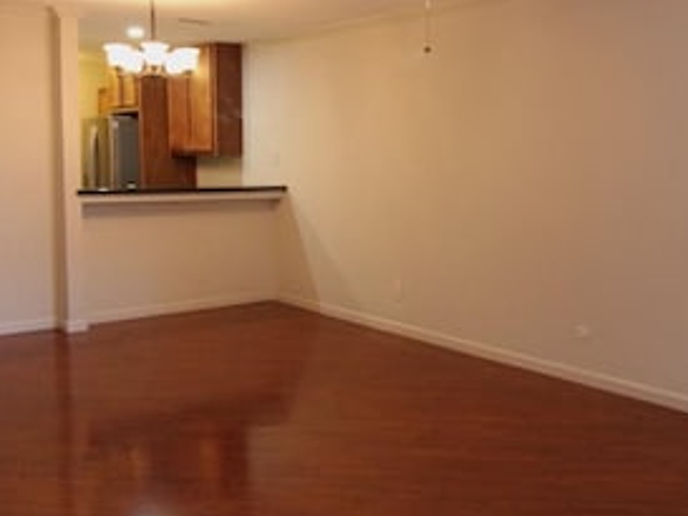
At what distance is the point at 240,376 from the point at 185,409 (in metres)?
0.68

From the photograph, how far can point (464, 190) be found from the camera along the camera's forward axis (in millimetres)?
5631

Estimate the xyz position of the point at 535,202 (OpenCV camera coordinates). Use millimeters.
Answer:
(1174, -337, 5135)

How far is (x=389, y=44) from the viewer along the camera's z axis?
6175 millimetres

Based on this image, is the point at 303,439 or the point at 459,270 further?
the point at 459,270

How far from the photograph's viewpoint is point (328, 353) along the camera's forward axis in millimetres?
5685

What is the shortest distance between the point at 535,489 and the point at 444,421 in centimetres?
91

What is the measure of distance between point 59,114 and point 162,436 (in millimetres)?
3088

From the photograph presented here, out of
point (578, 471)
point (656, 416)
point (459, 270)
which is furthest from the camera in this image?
point (459, 270)

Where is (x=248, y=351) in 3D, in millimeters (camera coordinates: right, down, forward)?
(-646, 634, 5739)

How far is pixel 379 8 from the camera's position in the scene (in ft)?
19.4

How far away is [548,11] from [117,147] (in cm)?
490

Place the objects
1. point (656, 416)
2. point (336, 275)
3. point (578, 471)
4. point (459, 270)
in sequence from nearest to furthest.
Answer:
point (578, 471), point (656, 416), point (459, 270), point (336, 275)

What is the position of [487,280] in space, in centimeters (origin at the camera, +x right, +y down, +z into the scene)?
(95, 15, 553)

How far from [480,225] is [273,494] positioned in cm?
275

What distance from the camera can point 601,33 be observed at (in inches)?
185

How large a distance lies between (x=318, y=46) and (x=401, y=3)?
4.31 ft

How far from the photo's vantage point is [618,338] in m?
4.73

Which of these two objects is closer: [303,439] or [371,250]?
[303,439]

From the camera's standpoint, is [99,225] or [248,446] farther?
[99,225]

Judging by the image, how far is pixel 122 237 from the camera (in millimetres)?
6717

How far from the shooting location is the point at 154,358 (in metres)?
5.50

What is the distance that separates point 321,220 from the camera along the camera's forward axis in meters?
6.99
